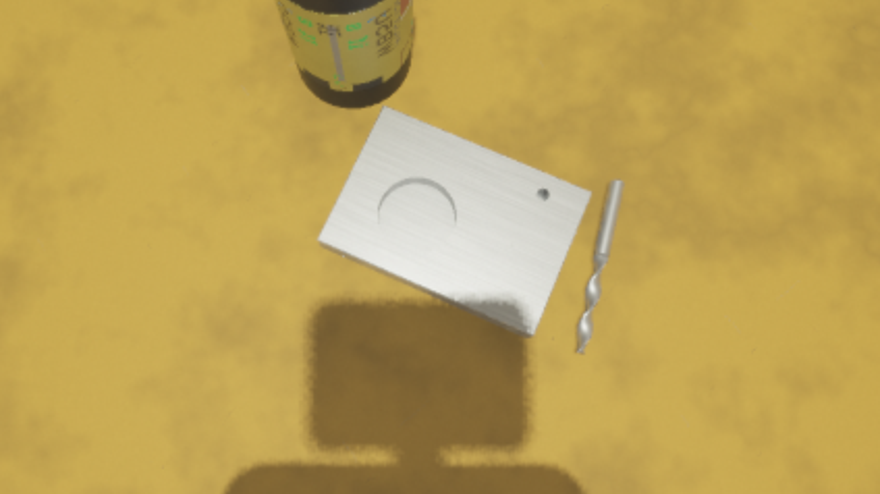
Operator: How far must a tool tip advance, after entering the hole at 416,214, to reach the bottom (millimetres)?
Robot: 7
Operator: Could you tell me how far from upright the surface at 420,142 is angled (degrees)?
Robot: 90
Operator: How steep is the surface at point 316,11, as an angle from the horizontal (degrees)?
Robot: 90
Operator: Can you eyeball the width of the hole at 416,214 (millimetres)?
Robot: 30
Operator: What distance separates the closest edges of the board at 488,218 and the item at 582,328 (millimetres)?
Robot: 7
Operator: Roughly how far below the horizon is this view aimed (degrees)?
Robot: 76
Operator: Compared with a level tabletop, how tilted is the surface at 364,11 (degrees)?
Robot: 90
